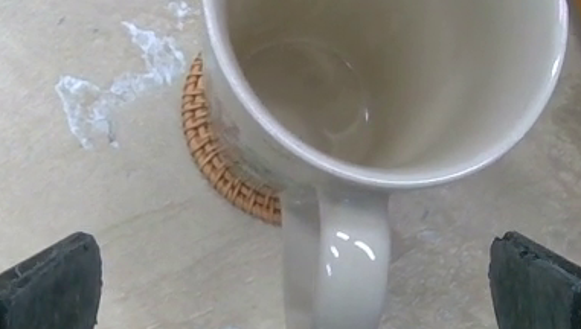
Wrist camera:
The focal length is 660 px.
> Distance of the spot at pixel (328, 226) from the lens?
16.3 centimeters.
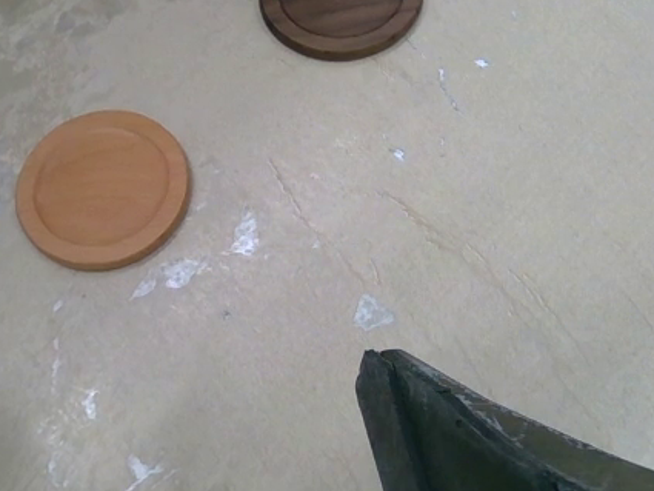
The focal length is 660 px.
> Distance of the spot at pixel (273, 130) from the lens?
34.6 centimeters.
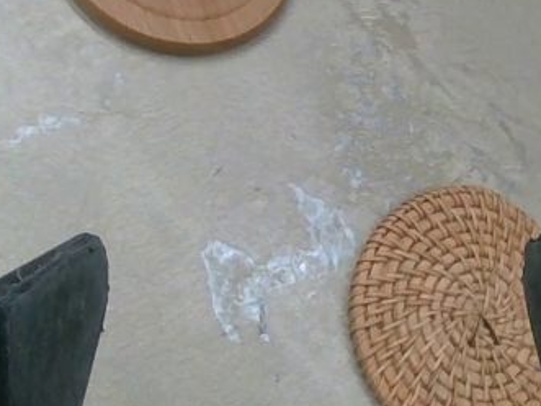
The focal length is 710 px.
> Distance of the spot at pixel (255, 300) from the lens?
24.0 centimeters.
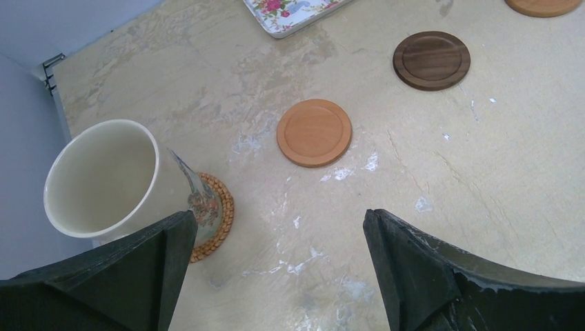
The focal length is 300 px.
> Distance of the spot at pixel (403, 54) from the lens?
37.4 centimeters.
